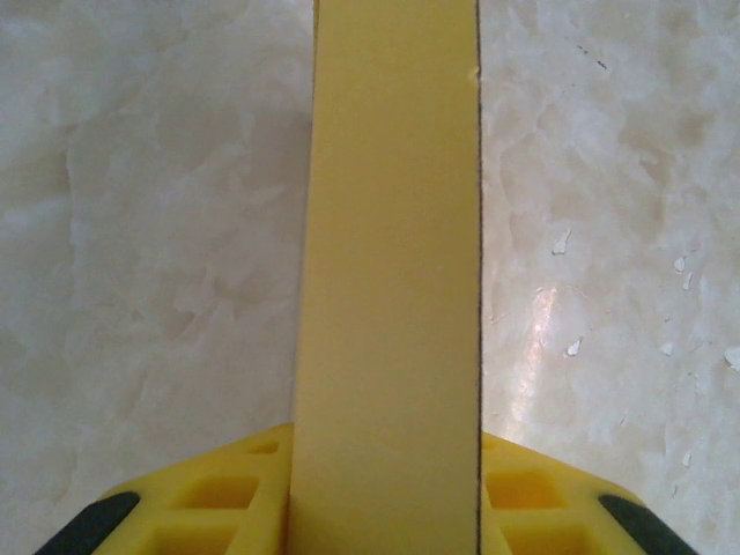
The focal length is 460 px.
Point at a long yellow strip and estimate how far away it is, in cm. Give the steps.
Pixel: (386, 451)
Edge pixels: (303, 275), (478, 279)
Apparent size = √((478 − 303)² + (279 − 275)²) = 175 px
Physical size ≈ 2.6 cm
Depth = focal length × physical size / apparent size = 460 × 2.6 / 175 = 6.8 cm
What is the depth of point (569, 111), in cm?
24.8
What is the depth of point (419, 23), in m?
0.07
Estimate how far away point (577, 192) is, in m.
0.24
